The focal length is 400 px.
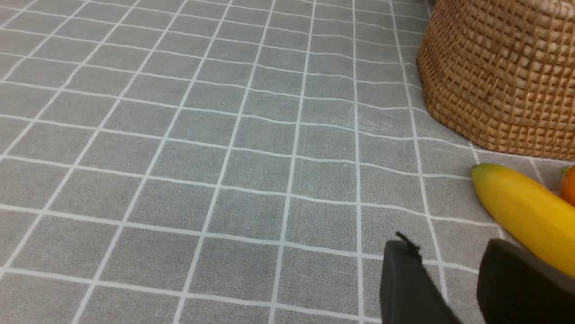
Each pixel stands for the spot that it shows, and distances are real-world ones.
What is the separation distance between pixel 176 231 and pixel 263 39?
26.1cm

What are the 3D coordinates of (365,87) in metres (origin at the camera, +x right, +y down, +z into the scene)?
(0.072, -0.077, 0.392)

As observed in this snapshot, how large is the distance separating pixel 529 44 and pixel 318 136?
16.3 cm

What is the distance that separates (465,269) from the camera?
253mm

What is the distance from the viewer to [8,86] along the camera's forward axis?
1.091ft

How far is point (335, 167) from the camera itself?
306 millimetres

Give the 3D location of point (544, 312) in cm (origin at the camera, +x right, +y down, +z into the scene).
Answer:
(5.7, 3.2, 9.1)

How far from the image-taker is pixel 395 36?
47.8cm

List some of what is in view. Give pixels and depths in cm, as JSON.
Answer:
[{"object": "banana", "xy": [525, 215], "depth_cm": 26.0}]

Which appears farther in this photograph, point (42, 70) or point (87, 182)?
point (42, 70)

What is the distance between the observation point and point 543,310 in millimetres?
91

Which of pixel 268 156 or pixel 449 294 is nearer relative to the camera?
pixel 449 294

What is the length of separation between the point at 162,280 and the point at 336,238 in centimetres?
10.7

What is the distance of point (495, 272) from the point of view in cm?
10.9

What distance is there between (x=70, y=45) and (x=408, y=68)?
0.335 m

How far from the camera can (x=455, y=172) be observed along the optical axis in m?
0.317

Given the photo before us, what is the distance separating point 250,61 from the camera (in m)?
0.403

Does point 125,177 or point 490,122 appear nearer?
point 125,177
